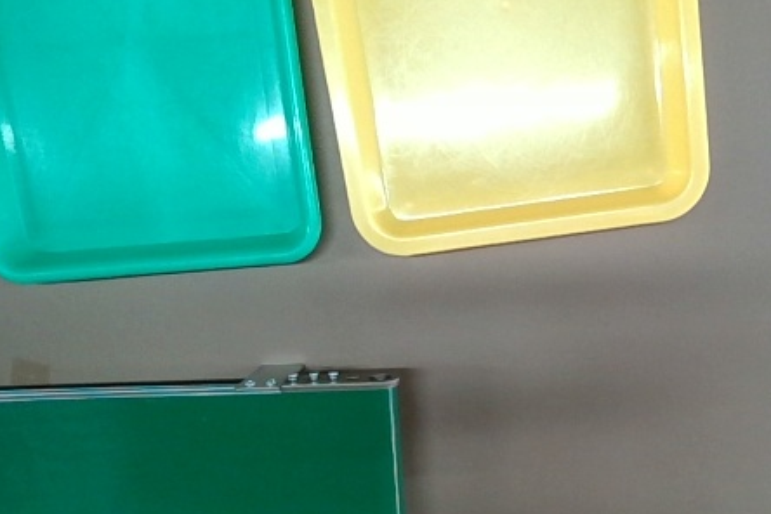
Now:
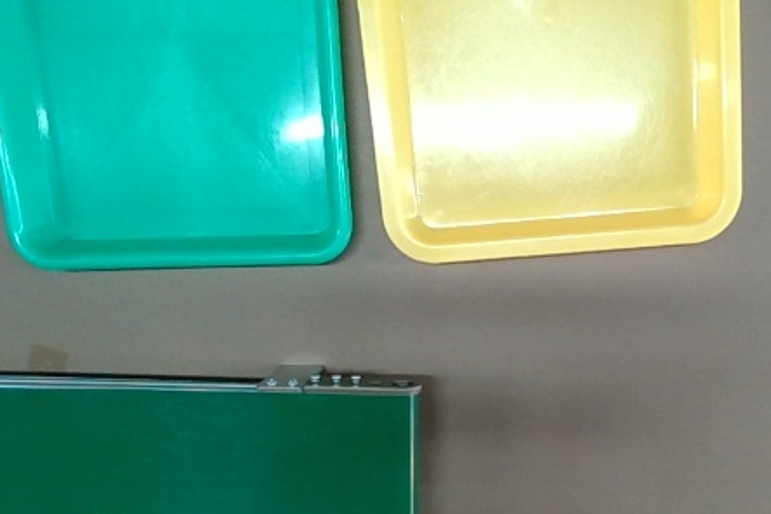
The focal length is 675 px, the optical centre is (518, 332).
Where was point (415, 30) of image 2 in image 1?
[373, 22]
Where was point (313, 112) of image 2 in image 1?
[276, 111]
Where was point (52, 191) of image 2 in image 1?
[22, 205]
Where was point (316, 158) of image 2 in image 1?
[282, 157]
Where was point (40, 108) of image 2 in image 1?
[4, 123]
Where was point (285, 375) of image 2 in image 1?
[264, 376]
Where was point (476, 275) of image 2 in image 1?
[450, 265]
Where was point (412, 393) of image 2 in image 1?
[390, 386]
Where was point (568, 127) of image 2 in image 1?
[532, 112]
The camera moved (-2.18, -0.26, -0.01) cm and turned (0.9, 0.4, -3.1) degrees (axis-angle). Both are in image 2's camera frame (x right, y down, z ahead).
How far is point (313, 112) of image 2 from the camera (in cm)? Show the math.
Match in image 1: (276, 111)
Lens distortion: small
Without the rotation = (276, 111) rotated by (-0.9, -0.4, 3.1) degrees = (284, 109)
Disparity in x = 284 - 313 = -29 px
Pixels from centre = 284 - 518 = -234 px
Depth = (focal length * move right - pixels from centre * move ahead) / disparity = (675 * (-2.18) - (-234) * (-0.01)) / (-29) = (-1471.5 - 2.34) / (-29) = -1473.84 / (-29) = 50.8 cm
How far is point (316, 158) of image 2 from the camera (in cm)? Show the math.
Match in image 1: (282, 157)
Lens distortion: small
Without the rotation = (282, 157) rotated by (-0.9, -0.4, 3.1) degrees = (287, 155)
Disparity in x = 287 - 316 = -29 px
Pixels from centre = 287 - 518 = -231 px
Depth = (focal length * move right - pixels from centre * move ahead) / disparity = (675 * (-2.18) - (-231) * (-0.01)) / (-29) = (-1471.5 - 2.31) / (-29) = -1473.81 / (-29) = 50.8 cm
